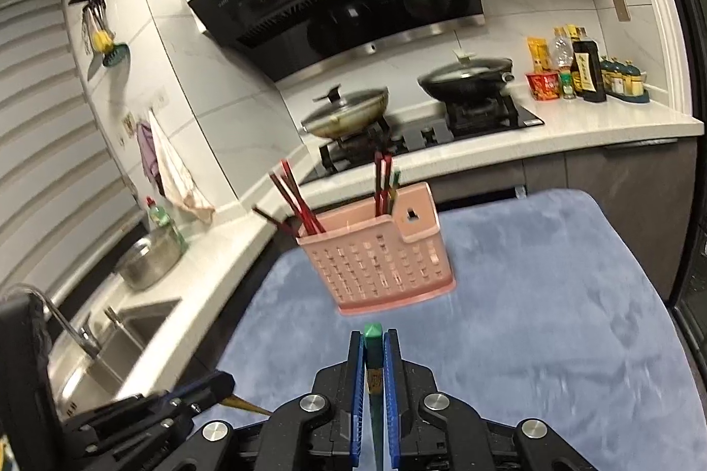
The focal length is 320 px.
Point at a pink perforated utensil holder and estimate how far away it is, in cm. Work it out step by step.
Location: (374, 263)
Edge pixels: (319, 273), (440, 235)
Size in the image = sqrt((440 - 319)**2 + (273 - 235)**2) = 127 px
Physical size ~ 17.8 cm
Distance from the camera = focal length * physical size / size in the image = 320 * 17.8 / 127 = 44.9 cm
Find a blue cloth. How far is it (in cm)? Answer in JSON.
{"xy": [554, 327], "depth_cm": 32.9}
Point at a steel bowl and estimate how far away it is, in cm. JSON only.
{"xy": [151, 258], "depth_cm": 75.9}
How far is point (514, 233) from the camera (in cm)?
49.0
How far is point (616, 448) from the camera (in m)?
0.190
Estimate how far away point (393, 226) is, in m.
0.384
